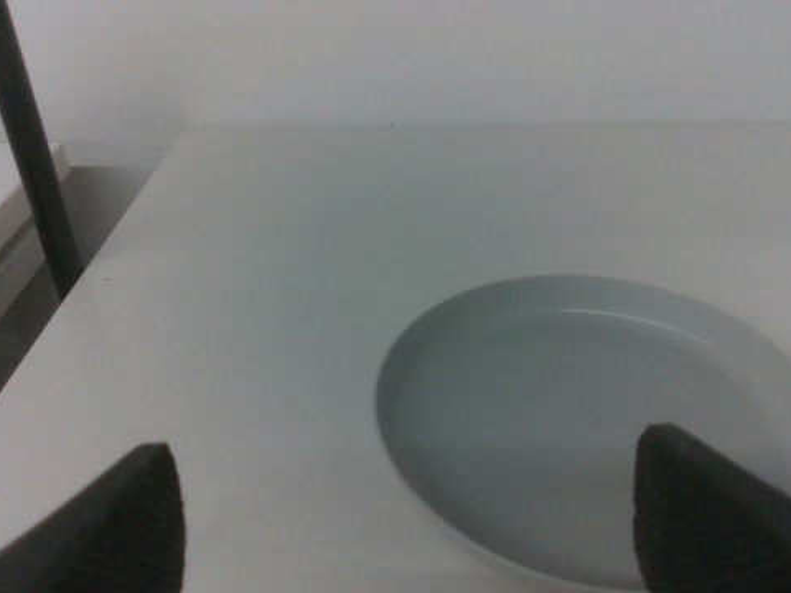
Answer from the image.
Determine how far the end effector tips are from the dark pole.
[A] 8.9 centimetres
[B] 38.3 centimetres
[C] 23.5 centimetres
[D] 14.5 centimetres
B
